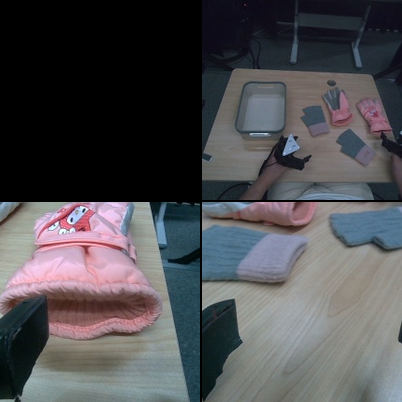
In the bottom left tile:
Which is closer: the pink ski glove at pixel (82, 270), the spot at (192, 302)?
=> pink ski glove at pixel (82, 270)
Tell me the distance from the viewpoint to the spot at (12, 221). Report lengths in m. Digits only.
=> 0.270
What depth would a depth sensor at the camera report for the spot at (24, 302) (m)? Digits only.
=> 0.089
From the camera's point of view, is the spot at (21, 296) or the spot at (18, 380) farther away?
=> spot at (21, 296)
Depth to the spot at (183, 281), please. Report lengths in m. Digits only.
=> 1.095
